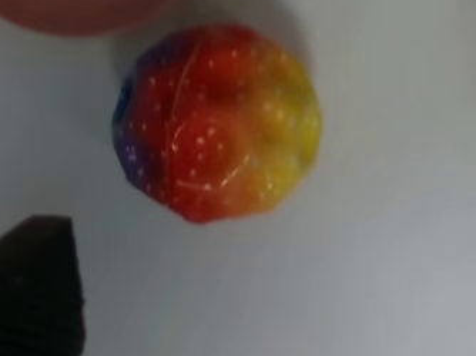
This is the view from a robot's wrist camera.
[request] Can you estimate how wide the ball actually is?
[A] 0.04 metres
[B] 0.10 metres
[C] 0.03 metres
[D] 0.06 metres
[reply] D
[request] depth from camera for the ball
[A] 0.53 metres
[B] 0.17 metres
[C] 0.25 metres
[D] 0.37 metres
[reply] C
